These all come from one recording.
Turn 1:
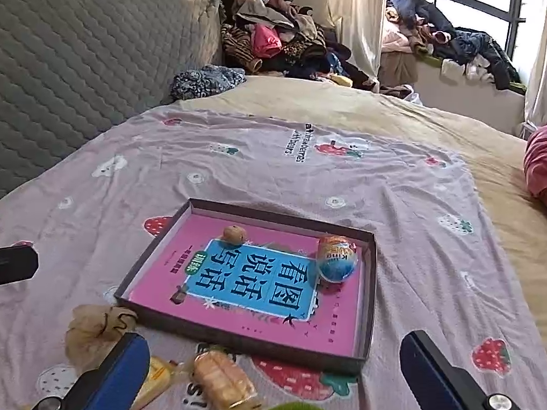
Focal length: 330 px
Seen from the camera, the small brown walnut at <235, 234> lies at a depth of 47.6 centimetres.
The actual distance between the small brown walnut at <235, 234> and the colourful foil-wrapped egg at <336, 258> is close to 15.3 centimetres.
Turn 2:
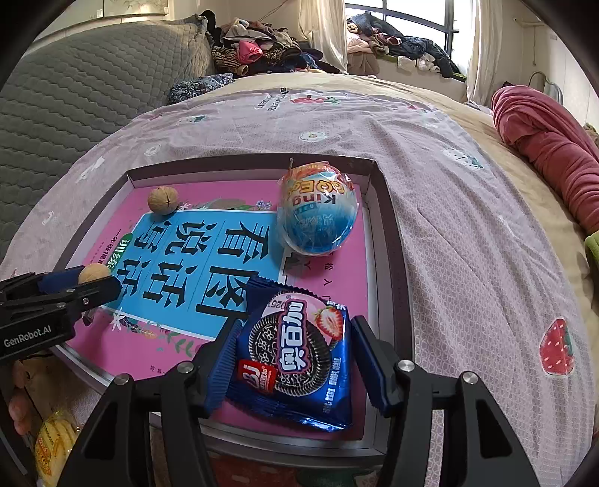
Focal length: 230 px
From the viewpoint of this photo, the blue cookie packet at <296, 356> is 9.3 centimetres away.
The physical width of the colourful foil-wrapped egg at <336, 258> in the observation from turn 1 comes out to 5.2 centimetres.
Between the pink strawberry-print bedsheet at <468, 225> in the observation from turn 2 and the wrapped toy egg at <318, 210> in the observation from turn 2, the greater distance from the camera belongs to the pink strawberry-print bedsheet.
